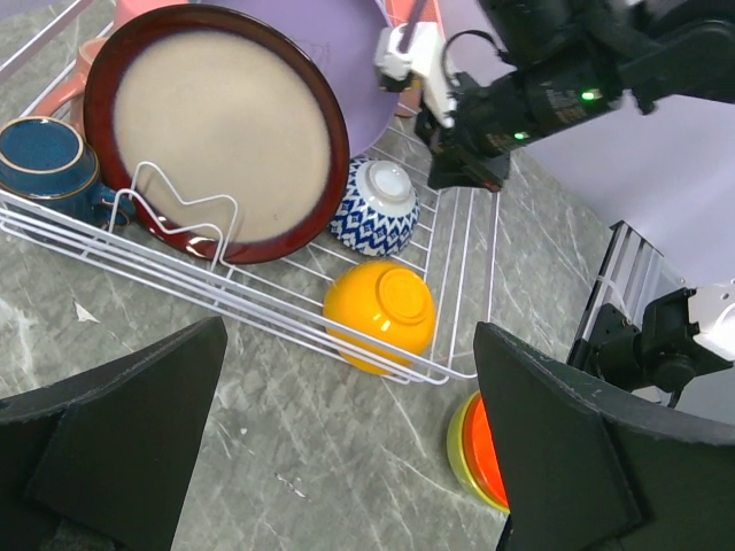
What is the depth value of the lime bowl near [457, 442]?
Answer:
39.0 centimeters
Given the orange-yellow bowl near [379, 312] and the point at [455, 288], return the one closer to the camera.
Answer:
the orange-yellow bowl near [379, 312]
Of the point at [192, 126] and the point at [551, 168], which sits deeper in the scene?
Answer:
the point at [551, 168]
what depth is the point at [216, 253] at
Answer:
39.3 centimeters
Given 27 centimeters, is the point at [652, 361] nearer the camera than that? Return a boolean.
Answer:
false
If you measured straight from the lime bowl near [457, 442] to the orange-yellow bowl near [379, 312] with a ruler, what would you get?
Answer:
13.3 centimeters
